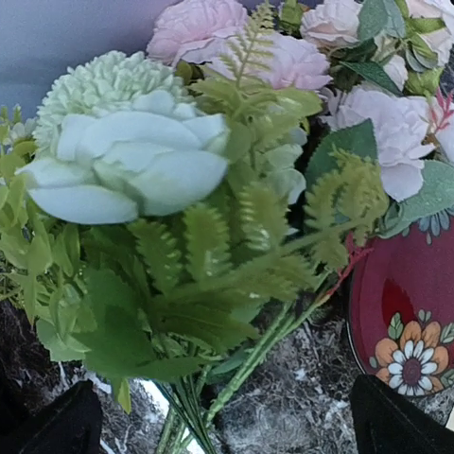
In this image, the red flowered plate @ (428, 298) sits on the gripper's right.
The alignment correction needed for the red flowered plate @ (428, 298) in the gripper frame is 14.6 centimetres to the right and 3.8 centimetres down.
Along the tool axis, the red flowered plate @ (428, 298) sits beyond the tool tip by 9.6 centimetres.
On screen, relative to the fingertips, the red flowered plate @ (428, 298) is higher.
